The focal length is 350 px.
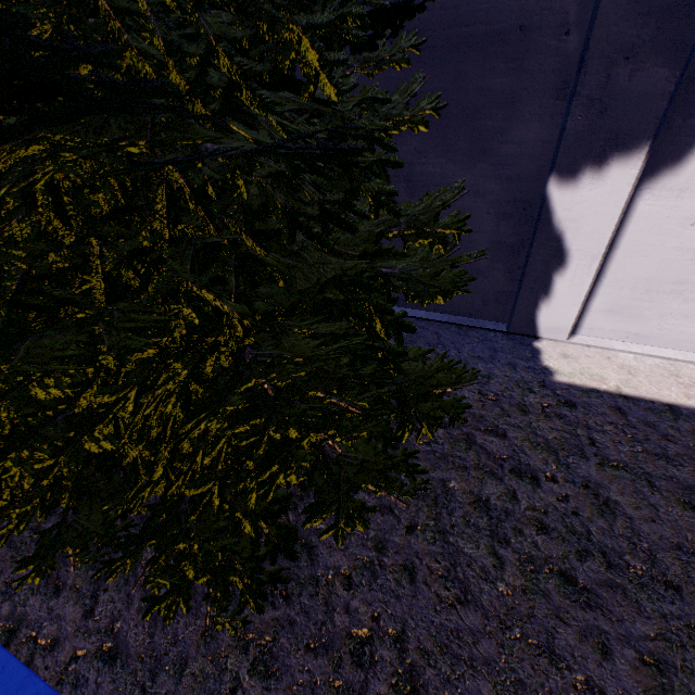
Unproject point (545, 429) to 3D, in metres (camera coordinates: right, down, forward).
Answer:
(2.74, 1.13, 4.80)

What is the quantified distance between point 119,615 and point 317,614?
2109mm

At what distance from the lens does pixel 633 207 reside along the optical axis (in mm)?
4578

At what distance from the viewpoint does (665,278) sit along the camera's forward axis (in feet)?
16.3

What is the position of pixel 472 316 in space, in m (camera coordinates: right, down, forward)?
(2.38, -0.59, 6.59)

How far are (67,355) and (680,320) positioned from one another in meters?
7.36

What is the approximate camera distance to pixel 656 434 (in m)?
4.59

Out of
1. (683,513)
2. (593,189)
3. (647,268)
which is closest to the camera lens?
(683,513)

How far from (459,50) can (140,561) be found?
7172 millimetres

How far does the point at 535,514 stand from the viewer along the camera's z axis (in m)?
4.01

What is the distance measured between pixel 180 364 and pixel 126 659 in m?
3.24

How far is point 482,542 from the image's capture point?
3850 millimetres

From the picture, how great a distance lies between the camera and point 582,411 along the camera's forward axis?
195 inches

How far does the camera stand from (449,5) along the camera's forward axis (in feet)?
13.1

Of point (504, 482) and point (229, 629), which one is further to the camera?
point (504, 482)

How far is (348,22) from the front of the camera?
1.99 m

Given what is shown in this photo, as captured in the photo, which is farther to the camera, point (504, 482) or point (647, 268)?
point (647, 268)

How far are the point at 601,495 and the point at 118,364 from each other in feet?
16.5

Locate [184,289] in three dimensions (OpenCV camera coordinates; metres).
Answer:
(-1.17, -0.41, 2.48)

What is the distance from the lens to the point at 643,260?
16.1ft

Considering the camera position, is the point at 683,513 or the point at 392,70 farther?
the point at 392,70

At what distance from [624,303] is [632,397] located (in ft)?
4.82

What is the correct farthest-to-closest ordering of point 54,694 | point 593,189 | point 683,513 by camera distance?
point 593,189 > point 683,513 > point 54,694
